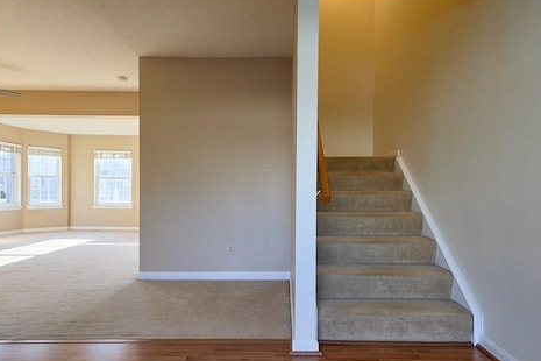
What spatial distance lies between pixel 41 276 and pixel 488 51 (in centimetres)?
496

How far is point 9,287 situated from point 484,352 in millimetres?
4379

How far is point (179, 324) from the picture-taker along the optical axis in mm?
2659

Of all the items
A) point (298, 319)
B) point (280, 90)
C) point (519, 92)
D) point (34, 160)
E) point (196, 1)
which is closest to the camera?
point (519, 92)

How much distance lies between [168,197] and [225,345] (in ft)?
7.61

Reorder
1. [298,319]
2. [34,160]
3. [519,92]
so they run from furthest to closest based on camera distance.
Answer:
[34,160] → [298,319] → [519,92]

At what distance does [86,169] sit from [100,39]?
265 inches

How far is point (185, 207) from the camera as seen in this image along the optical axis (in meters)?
4.20

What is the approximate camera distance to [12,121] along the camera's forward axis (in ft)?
26.4

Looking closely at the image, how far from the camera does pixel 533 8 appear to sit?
1703 mm

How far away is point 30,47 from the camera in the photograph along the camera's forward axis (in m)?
4.13

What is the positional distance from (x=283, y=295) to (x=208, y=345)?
1.23 metres

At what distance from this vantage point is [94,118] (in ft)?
19.7

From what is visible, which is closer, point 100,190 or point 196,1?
point 196,1

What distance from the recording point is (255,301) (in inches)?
126

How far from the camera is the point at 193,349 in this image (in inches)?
87.0

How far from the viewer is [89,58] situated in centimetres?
436

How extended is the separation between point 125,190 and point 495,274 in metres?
9.31

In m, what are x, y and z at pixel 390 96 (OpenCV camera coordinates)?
(1.43, -1.00, 4.06)

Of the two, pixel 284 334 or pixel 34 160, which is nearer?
pixel 284 334

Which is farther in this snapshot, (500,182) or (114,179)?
(114,179)

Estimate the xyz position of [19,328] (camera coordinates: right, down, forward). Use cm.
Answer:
(-178, 107, 267)

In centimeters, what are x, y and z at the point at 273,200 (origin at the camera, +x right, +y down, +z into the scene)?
(6, 25, 412)
